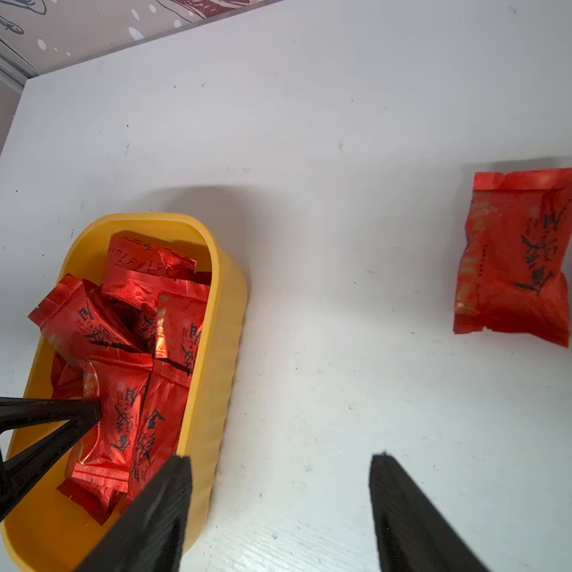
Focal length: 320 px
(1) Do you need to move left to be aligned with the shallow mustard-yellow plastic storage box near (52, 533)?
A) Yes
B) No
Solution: A
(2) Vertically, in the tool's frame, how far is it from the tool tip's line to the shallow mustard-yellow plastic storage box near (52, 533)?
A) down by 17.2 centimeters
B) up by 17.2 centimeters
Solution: A
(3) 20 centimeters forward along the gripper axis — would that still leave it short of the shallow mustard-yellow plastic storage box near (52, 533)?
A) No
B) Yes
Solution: A
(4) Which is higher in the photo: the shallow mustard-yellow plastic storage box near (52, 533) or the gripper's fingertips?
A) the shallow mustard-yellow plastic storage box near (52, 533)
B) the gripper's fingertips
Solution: B
